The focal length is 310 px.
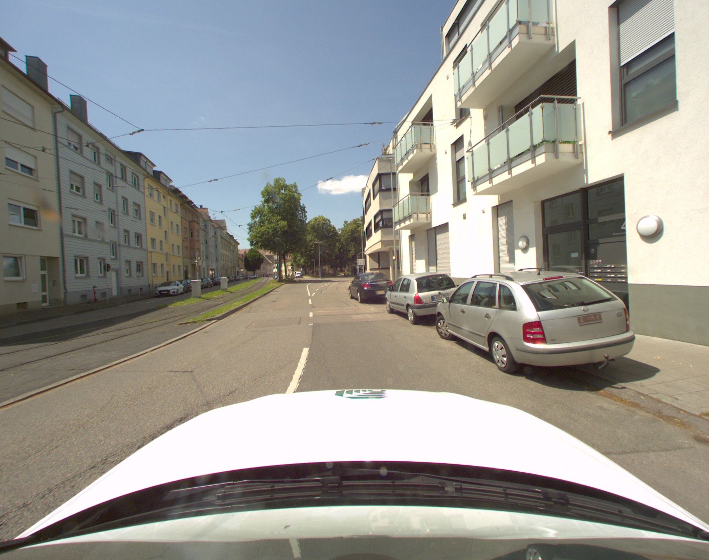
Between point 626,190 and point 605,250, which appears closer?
point 626,190

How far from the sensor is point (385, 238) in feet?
84.9

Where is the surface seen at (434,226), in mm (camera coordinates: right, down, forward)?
(3870, -2529, 14875)

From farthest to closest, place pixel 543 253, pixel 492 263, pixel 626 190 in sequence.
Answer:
pixel 492 263 → pixel 543 253 → pixel 626 190

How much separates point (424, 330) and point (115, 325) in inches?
448

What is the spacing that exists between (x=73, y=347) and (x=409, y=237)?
613 inches

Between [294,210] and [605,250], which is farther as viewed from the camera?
[294,210]

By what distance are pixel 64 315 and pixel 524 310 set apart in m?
22.5

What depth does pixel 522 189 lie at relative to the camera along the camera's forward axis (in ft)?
29.0

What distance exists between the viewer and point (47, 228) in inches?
777

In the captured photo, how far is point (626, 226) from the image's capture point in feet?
19.7

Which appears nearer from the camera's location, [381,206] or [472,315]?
[472,315]

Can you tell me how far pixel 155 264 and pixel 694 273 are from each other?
44256 mm

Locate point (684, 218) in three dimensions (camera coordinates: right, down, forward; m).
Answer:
(5.45, -1.00, 5.09)

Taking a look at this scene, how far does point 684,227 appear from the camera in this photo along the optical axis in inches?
202

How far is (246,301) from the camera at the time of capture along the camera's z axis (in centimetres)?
1847

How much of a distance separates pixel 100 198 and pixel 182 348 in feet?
87.7

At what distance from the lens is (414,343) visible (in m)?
6.90

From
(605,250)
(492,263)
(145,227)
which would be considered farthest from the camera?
(145,227)

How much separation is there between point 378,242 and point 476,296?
2204 centimetres

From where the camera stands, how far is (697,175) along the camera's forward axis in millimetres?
4873

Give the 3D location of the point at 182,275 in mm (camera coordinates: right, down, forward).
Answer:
(-26829, -765, 49263)

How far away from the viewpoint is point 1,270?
16402 mm
